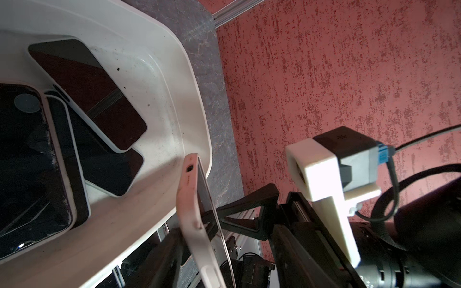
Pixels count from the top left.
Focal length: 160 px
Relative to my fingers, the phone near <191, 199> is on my left.
